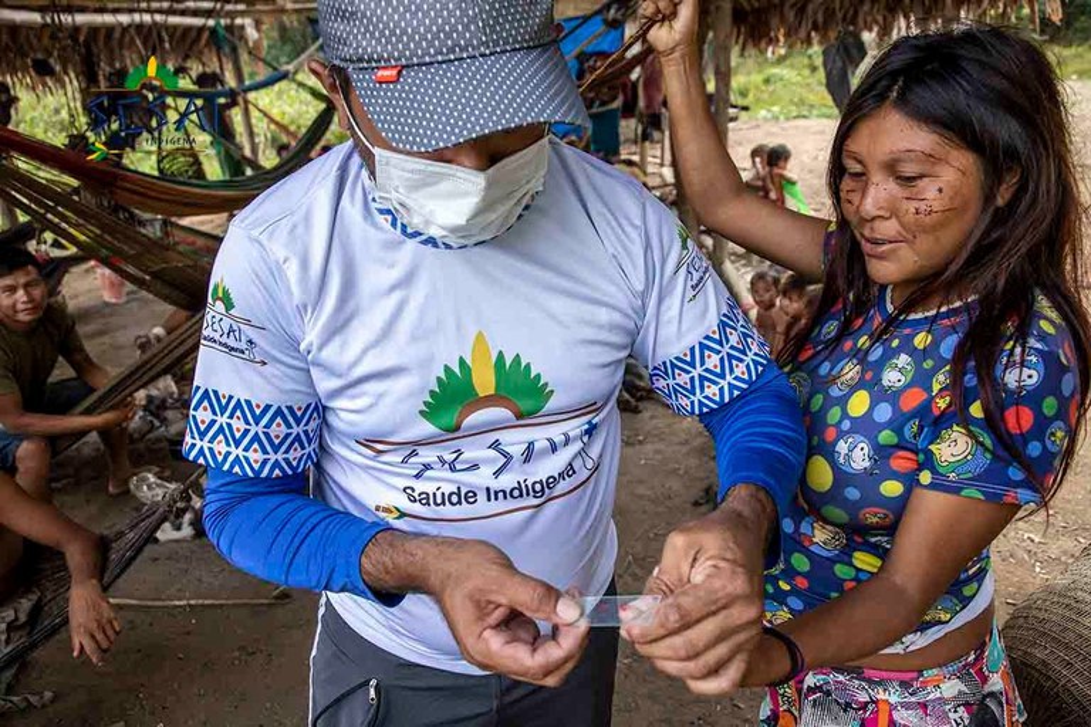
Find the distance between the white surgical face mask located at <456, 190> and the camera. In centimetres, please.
100.7
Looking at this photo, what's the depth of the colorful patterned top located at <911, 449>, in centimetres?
113.5
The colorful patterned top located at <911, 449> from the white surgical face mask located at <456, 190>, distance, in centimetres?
51.5
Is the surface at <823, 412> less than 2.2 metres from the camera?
Yes.
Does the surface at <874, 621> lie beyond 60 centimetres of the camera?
Yes.
